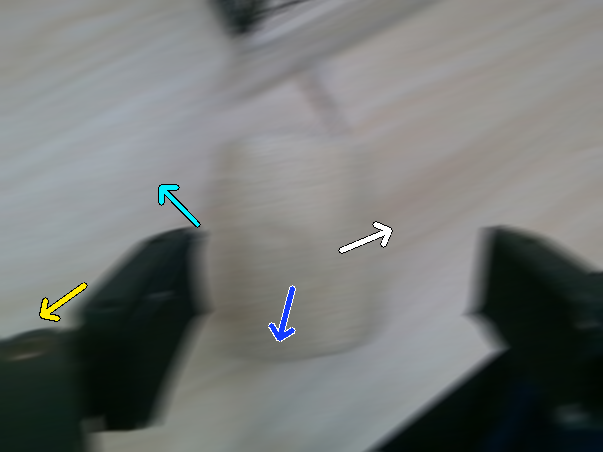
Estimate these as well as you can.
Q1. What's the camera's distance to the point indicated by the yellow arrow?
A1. 16.9 centimetres

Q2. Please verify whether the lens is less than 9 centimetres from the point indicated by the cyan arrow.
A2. No

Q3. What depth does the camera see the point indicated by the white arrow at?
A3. 21.0 centimetres

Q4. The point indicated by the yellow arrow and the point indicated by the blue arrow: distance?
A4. 10.7 centimetres

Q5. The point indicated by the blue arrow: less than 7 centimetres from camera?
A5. No

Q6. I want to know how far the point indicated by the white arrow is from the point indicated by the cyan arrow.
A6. 11.3 centimetres

